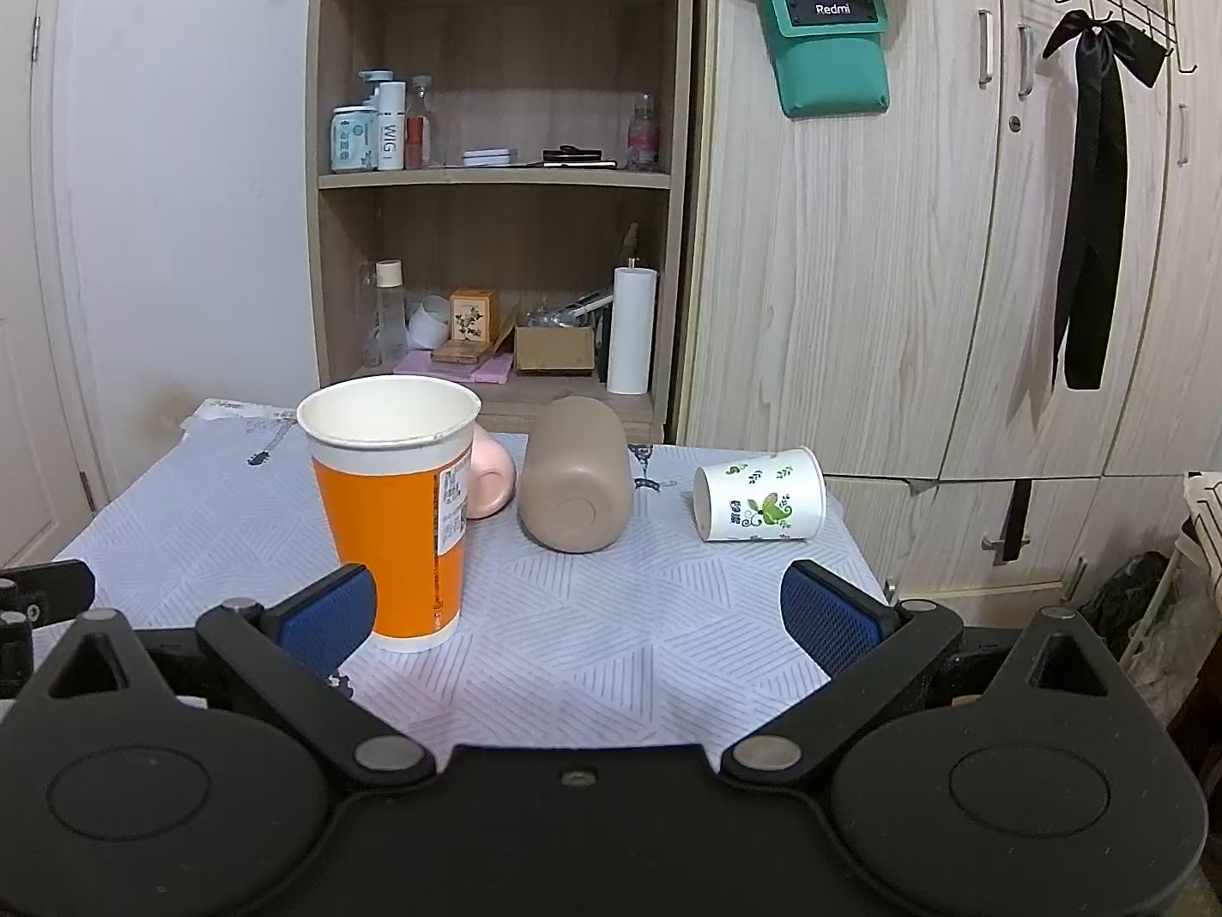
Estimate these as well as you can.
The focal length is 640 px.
required jaw opening for the brown cup near (x=575, y=487): 70 millimetres
the brown cup near (x=575, y=487) z-depth: 392 millimetres
the pink cup near (x=491, y=475)–the brown cup near (x=575, y=487) distance: 69 millimetres
depth of the pink cup near (x=491, y=475): 431 millimetres
